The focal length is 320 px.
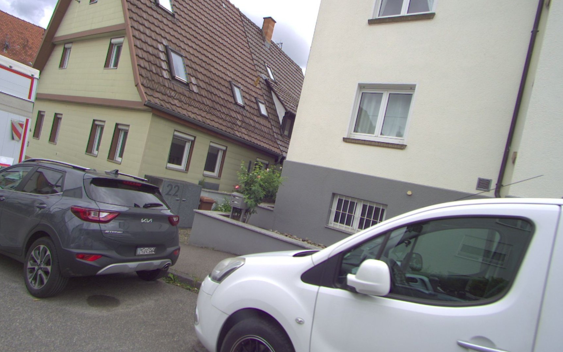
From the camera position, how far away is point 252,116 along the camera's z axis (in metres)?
13.8

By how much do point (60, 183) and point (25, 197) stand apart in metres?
0.46

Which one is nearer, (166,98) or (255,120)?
(166,98)

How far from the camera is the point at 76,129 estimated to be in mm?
11664

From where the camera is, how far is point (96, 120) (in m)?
11.0

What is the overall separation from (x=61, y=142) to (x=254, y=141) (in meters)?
7.41

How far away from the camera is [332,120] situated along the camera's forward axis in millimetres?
8370

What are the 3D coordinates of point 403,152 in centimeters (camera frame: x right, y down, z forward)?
(273, -49, 734)

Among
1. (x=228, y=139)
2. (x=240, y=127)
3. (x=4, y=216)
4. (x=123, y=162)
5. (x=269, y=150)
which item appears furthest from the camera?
(x=269, y=150)

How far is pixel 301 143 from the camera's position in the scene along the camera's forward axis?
8.76 metres

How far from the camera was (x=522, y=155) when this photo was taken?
17.8 ft

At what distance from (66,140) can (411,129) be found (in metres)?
11.9

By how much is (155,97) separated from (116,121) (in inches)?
77.1

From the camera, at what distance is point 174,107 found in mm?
9725

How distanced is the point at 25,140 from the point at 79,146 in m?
3.92

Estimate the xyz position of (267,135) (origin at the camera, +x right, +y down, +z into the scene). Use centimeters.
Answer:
(-59, -166, 1388)

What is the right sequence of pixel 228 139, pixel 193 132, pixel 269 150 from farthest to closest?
pixel 269 150 > pixel 228 139 > pixel 193 132

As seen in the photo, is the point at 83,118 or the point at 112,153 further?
the point at 83,118

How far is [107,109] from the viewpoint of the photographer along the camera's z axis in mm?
10616

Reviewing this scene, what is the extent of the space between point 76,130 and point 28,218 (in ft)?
30.5

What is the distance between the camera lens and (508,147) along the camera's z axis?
6.29m

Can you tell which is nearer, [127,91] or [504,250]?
[504,250]

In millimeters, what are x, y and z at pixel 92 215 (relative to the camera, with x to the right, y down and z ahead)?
(-2126, 429, 3576)
